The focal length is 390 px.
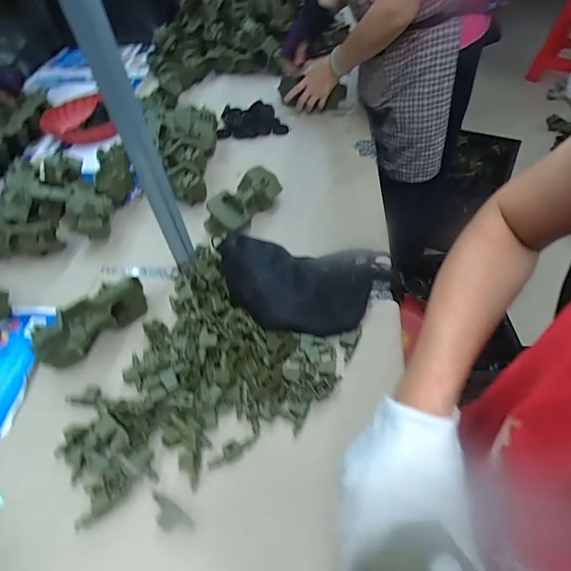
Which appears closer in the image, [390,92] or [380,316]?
[380,316]

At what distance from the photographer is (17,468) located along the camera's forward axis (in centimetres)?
52.5

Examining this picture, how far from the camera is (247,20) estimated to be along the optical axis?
1211 mm

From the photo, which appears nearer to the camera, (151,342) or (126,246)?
(151,342)

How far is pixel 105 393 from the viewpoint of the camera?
578 millimetres

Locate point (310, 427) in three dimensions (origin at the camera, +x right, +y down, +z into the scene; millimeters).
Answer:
(34, 194, 530)

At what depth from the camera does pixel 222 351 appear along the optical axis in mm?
569

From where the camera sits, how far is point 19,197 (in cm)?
80.9

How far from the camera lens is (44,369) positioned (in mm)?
603

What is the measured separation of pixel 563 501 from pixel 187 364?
479 millimetres

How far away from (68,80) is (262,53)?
753 millimetres

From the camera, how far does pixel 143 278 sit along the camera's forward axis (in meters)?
0.726

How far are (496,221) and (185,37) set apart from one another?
4.793 feet

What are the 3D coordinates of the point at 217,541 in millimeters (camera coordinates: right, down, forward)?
(-79, 294, 446)

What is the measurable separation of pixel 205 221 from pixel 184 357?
29.7 cm

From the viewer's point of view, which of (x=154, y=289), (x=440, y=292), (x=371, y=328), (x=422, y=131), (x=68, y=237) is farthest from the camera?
(x=422, y=131)

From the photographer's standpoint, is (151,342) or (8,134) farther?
(8,134)

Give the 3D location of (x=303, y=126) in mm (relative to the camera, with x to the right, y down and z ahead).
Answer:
(50, -436, 1060)

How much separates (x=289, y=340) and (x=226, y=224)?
0.896ft

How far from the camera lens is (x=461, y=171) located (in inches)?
60.84

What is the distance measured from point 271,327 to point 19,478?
1.300 feet

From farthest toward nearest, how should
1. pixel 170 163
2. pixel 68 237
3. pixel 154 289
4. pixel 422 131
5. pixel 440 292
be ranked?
pixel 422 131
pixel 170 163
pixel 68 237
pixel 154 289
pixel 440 292

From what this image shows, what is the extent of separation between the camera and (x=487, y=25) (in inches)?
34.43
